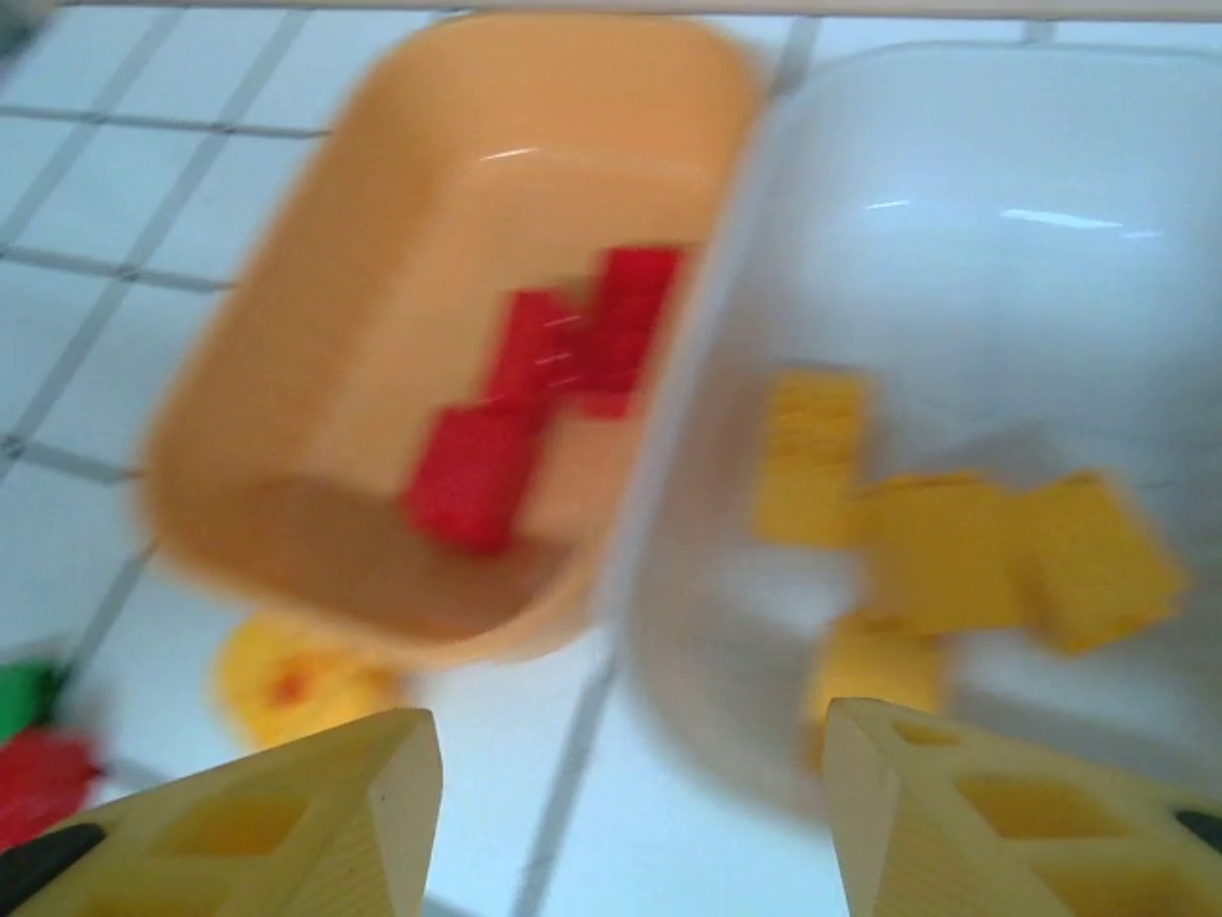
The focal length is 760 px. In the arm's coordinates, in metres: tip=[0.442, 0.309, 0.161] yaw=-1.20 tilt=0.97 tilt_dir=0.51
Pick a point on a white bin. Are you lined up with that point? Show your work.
White bin: at (993, 230)
Where the gripper would land, going straight down: (723, 814)
Error right in the picture ≈ 0.115 m
Error up in the picture ≈ 0.192 m
Picture right, in the arm's axes = (cos(yaw), sin(yaw)) = (cos(-1.20), sin(-1.20)) = (0.362, -0.932)
Picture up, in the arm's axes = (-sin(yaw), cos(yaw)) = (0.932, 0.362)
Move = error right × picture right + error up × picture up = 0.115 × (0.362, -0.932) + 0.192 × (0.932, 0.362) = (0.221, -0.038) m
Goal = tip + move = (0.442, 0.309) + (0.221, -0.038) = (0.663, 0.271) m
Distance to move = √(0.221² + (-0.038)²) = 0.224 m
Lined up (within 0.02 m)? 0.224 ≥ 0.02, so no
